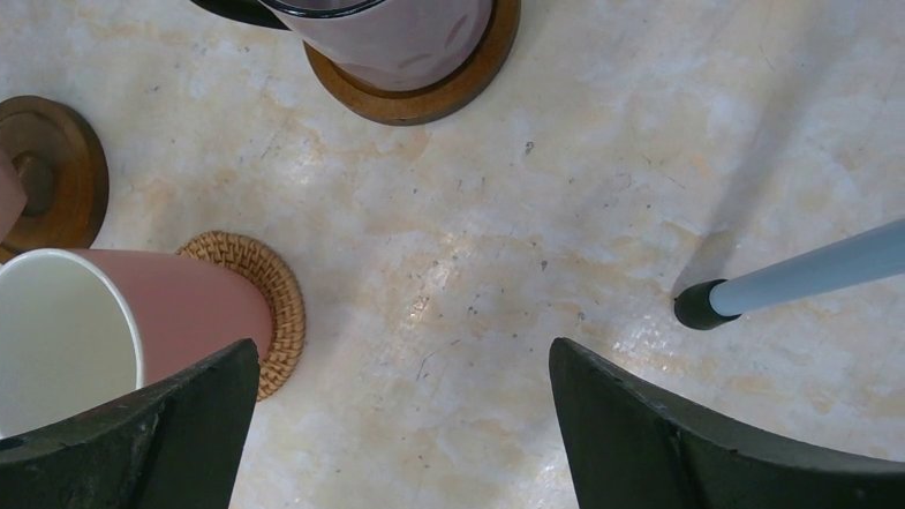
Prompt: Estimate the left/right move needed to align the gripper with the mauve cup at pixel (98,320).
Response: 138 mm left

Prompt: In order to align with the tan woven coaster at pixel (238,253), should the arm translate left or right?
Response: Left

Prompt: how far is the mauve cup at pixel (98,320) in front of gripper along the direction its pointing
Response: 49 mm

